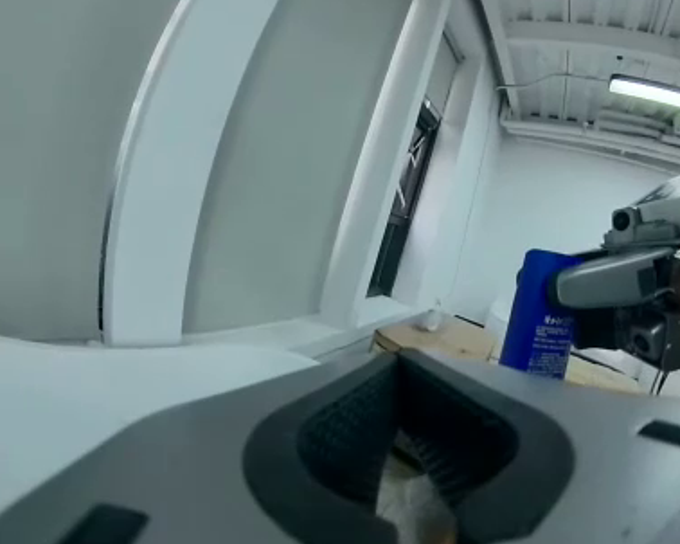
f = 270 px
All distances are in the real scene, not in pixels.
Tell me the distance between the spot at pixel (387,215) and the spot at pixel (223,325). Reply in plain English. Answer: Straight-line distance, the spot at pixel (387,215) to the spot at pixel (223,325): 0.90 m.
How far does the camera sit from the spot at pixel (294,287)? Use a full sentence. Answer: The distance between the lens and the spot at pixel (294,287) is 1.33 m.
How far away does the spot at pixel (457,193) sit from the point where this was shot? Use a full sentence. Answer: The range from the camera to the spot at pixel (457,193) is 2.02 m.
How far from the spot at pixel (637,168) is the spot at pixel (457,193)? Use a full sentence. Answer: Taking depth into account, the spot at pixel (457,193) and the spot at pixel (637,168) are 2.52 m apart.
The spot at pixel (223,325) closer than 1.9 m to the lens? Answer: yes
